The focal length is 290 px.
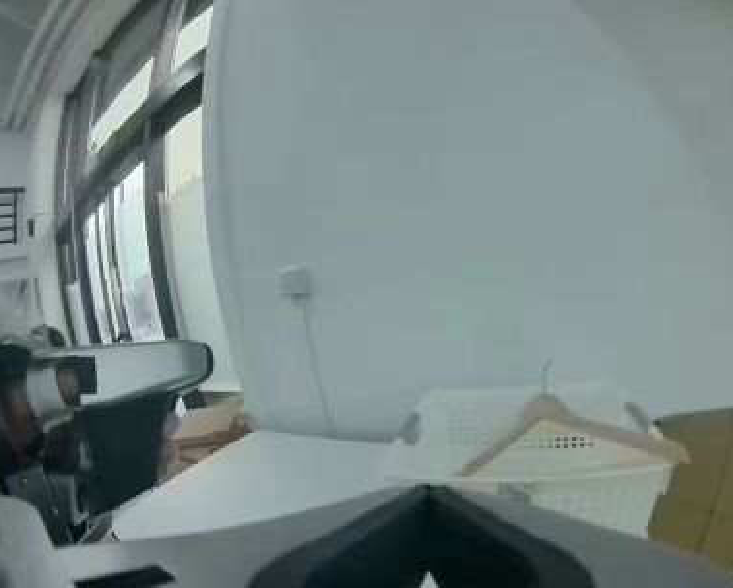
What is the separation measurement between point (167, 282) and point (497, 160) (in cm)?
193.3

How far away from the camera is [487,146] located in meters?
0.699

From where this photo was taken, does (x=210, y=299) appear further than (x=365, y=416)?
Yes

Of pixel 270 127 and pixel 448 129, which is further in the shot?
pixel 270 127

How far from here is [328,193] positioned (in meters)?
0.902

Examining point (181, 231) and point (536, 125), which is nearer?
point (536, 125)

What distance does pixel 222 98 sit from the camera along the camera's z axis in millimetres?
1088

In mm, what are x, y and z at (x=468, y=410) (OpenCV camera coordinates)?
(187, 219, 497)

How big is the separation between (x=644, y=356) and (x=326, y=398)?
993 millimetres

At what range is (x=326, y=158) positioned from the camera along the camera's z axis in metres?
0.898

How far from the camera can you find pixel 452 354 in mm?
774

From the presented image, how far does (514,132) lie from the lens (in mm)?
667

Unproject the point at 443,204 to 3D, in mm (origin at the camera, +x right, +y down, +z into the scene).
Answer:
(197, -243, 760)

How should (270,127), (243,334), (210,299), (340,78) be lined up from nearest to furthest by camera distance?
(340,78) < (270,127) < (243,334) < (210,299)

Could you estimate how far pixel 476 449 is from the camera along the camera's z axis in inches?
19.30

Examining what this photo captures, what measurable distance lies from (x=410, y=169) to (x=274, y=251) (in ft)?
1.682

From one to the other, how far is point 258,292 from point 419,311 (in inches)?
22.93

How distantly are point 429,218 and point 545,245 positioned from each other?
31.5 centimetres

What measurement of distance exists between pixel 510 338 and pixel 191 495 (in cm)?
98.3

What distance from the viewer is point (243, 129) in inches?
40.89

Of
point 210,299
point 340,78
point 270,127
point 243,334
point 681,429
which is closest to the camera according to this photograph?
point 681,429

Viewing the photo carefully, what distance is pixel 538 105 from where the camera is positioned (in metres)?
0.635

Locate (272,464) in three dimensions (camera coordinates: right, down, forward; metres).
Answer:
(-0.292, 0.480, 0.768)
